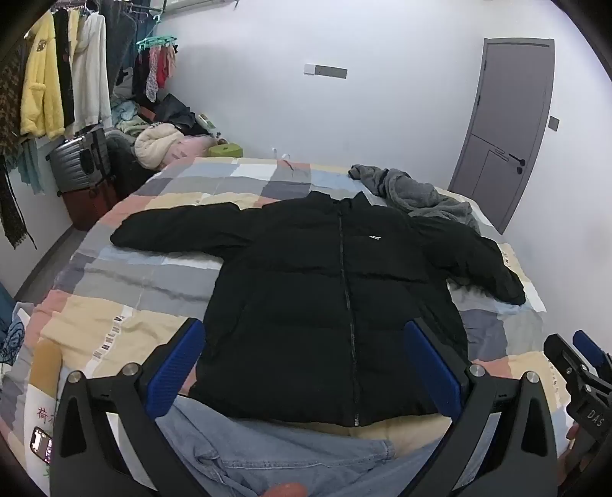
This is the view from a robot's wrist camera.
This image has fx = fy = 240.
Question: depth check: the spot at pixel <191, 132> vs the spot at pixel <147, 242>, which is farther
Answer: The spot at pixel <191, 132>.

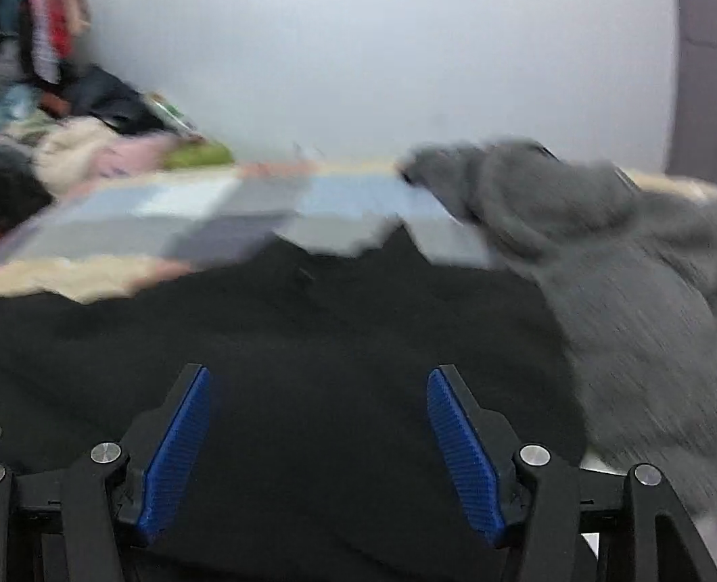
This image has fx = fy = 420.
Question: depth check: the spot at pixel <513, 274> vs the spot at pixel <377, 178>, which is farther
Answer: The spot at pixel <377, 178>.

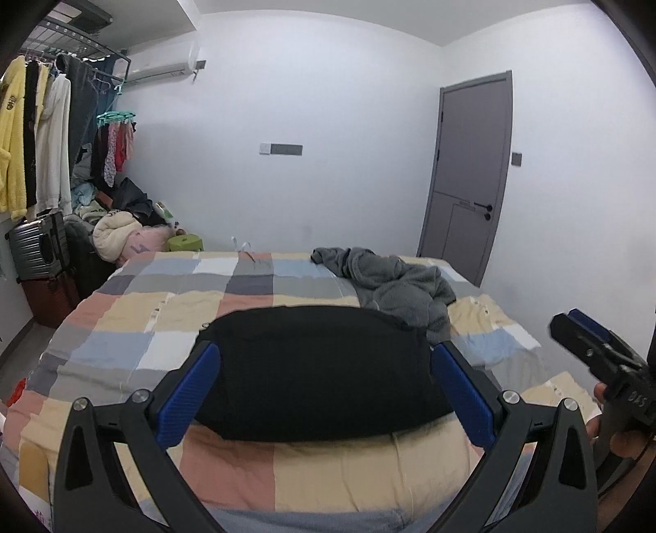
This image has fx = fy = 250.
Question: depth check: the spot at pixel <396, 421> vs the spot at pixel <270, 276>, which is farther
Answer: The spot at pixel <270, 276>.

